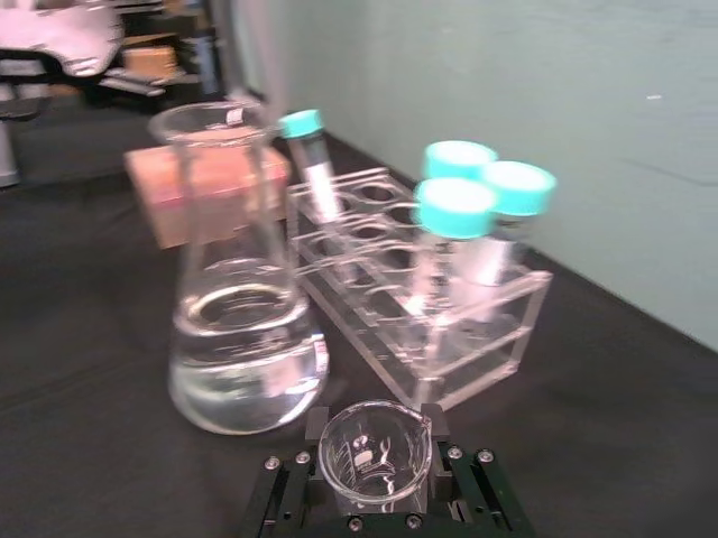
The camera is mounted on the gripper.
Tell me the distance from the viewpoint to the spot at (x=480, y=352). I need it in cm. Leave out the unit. 24.0
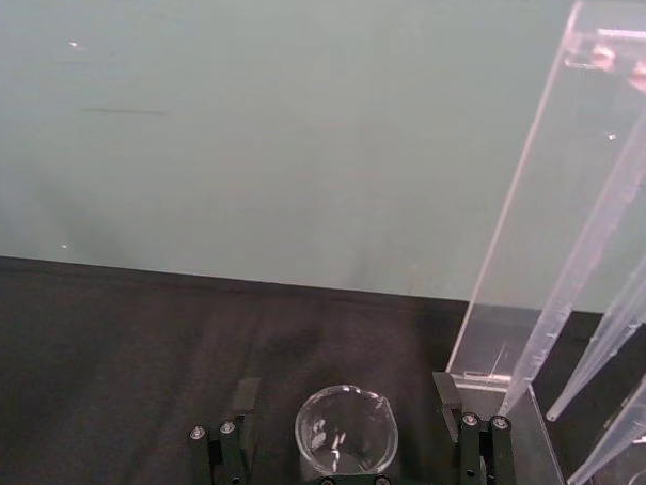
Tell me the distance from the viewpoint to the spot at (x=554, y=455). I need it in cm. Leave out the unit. 20.3
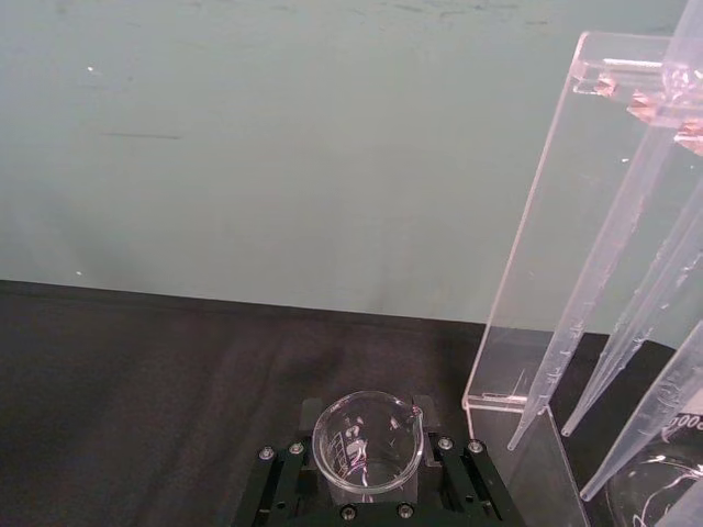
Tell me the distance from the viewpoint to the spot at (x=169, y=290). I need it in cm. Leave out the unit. 81.8
